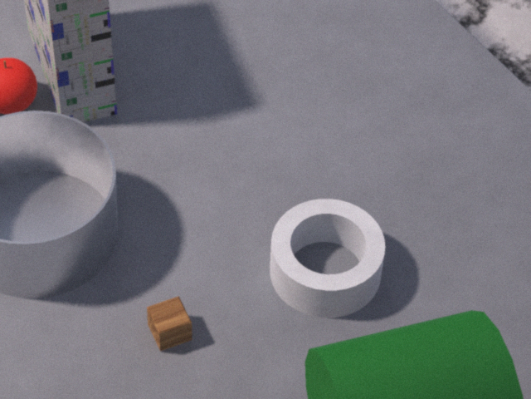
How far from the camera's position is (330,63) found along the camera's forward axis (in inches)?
68.27

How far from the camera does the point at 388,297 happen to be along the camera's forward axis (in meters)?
1.535

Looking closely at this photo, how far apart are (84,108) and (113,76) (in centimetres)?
5.2

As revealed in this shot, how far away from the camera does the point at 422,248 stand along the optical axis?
5.164ft

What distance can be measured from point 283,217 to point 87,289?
0.211 metres

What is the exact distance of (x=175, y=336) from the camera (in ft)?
4.846

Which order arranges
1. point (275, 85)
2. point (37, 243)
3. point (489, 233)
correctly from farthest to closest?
1. point (275, 85)
2. point (489, 233)
3. point (37, 243)

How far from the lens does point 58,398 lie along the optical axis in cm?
145.1

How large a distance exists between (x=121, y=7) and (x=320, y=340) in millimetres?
512

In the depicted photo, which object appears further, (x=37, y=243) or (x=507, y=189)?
(x=507, y=189)

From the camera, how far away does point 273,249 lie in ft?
4.949

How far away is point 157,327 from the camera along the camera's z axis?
1465mm

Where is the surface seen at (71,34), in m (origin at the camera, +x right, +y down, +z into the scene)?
(-0.199, -0.170, 1.559)

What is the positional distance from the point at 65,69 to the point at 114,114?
101 millimetres

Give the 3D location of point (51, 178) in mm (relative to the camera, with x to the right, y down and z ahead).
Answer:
(-229, -23, 1614)

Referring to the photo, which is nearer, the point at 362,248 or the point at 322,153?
the point at 362,248

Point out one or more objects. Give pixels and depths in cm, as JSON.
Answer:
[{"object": "block", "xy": [169, 323], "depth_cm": 146.7}]

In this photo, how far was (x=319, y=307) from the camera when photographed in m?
1.505
